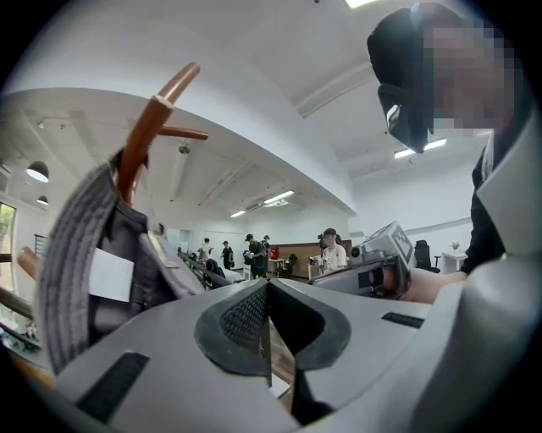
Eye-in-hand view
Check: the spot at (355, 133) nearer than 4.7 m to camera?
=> Yes.
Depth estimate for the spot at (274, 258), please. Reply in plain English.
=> The distance from the camera to the spot at (274, 258) is 5.16 m.
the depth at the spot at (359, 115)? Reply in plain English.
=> The image puts the spot at (359, 115) at a depth of 1.63 m.
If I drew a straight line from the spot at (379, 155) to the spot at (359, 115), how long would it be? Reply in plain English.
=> The distance of the spot at (379, 155) from the spot at (359, 115) is about 1.33 m.
